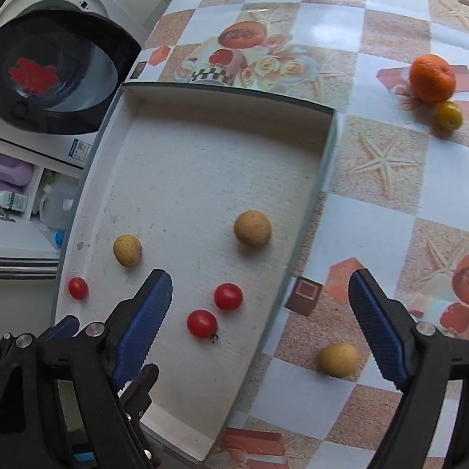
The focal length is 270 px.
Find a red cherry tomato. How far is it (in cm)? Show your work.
Pixel: (227, 297)
Endpoints: (214, 296), (243, 296)
Size in pixels = 243 - 214 = 29 px
Real size: about 2.0 cm
Distance from the camera = focal length * real size / size in pixels = 270 * 2.0 / 29 = 18.6 cm
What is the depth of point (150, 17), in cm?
102.0
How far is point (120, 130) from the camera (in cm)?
24.9
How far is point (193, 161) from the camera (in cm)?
22.4
